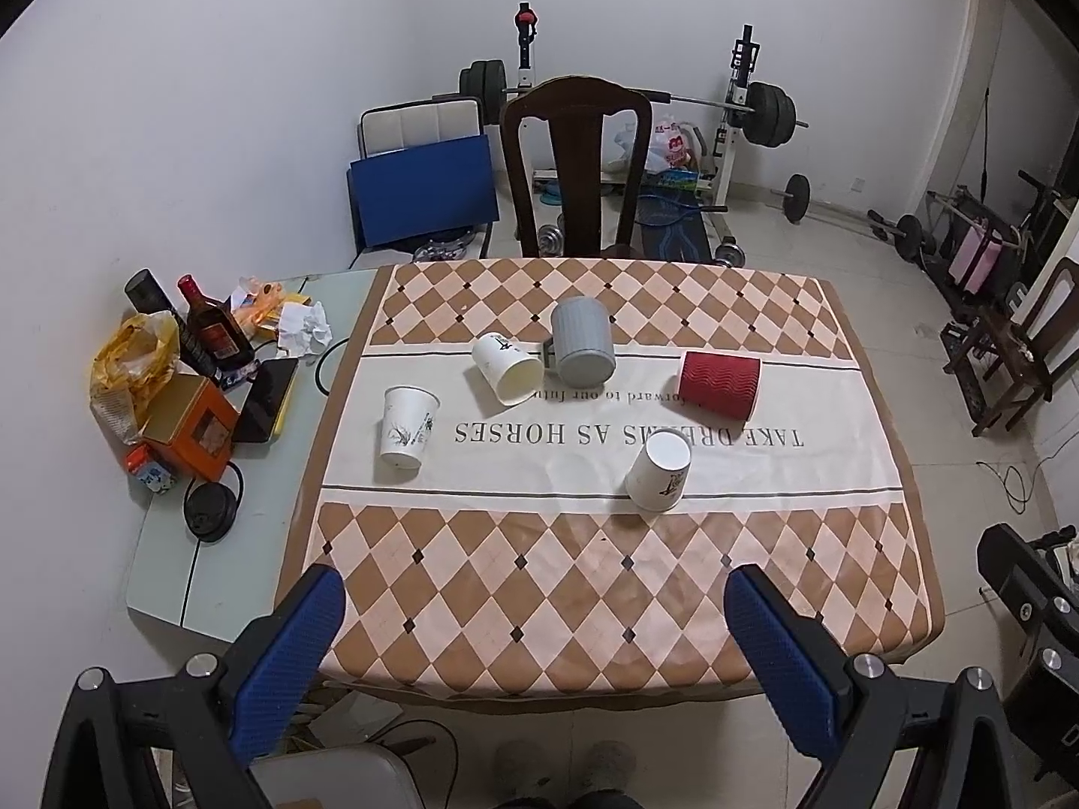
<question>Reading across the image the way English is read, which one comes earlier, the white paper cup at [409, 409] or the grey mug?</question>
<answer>the white paper cup</answer>
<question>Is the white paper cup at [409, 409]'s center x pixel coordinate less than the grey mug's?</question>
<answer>yes</answer>
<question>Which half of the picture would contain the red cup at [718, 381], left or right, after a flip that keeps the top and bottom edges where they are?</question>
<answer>left</answer>
